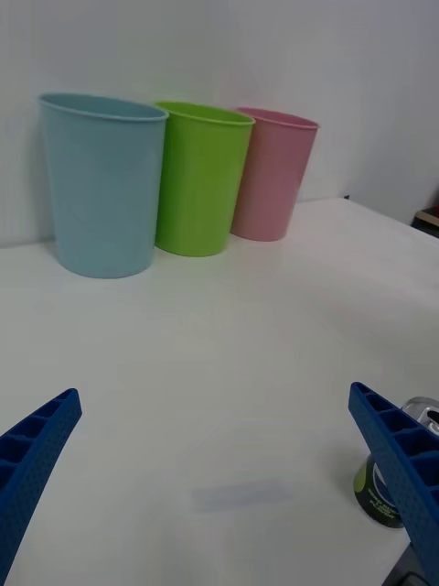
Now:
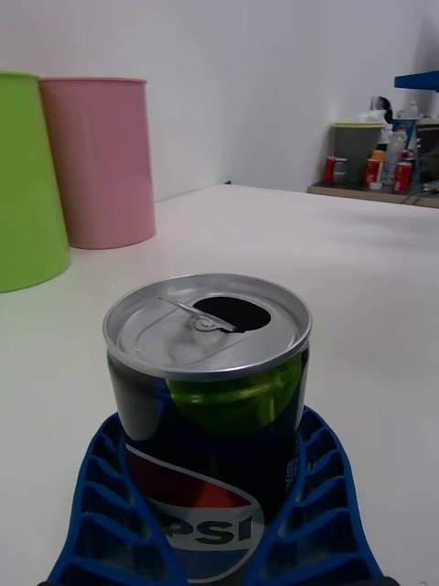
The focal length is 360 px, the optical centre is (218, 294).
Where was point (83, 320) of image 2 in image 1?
[240, 293]
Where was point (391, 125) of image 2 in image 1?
out of view
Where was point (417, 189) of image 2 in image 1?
out of view
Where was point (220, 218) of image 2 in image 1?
[336, 234]
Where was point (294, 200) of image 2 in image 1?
[401, 233]
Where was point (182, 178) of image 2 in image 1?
[311, 187]
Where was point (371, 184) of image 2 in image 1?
out of view
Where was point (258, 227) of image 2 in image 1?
[365, 252]
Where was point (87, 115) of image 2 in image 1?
[272, 147]
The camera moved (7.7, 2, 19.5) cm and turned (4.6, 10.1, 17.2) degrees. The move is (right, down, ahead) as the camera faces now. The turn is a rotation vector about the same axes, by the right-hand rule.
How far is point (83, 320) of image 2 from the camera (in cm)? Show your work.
Match in image 1: (240, 293)
Lens distortion: small
Without the rotation = (240, 293) rotated by (-4.6, -10.1, -17.2) degrees = (180, 325)
Disparity in x = 180 − 83 = 97 px
Pixels from centre = 180 − 218 = -38 px
Depth = (focal length × move right − pixels from centre × move ahead) / disparity = (360 × 7.7 − (-38) × 19.5) / 97 = (2772 − (-741)) / 97 = 3513 / 97 = 36.2 cm
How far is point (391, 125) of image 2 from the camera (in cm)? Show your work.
Match in image 1: out of view, so can't triangulate
Depth ≈ 209.5 cm
